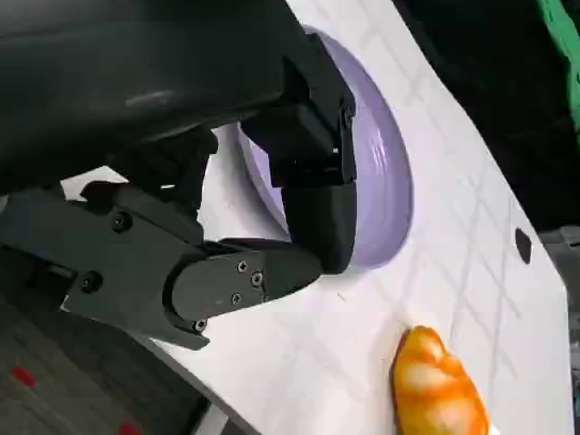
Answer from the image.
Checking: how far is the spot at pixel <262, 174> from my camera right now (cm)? ~27.3 cm
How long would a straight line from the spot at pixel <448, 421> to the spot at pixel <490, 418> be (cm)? ~18.0 cm
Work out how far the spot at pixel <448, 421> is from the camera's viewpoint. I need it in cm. ~30.6 cm
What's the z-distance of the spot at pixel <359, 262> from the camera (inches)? ~12.6 in
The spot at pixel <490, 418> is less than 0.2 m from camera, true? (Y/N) N
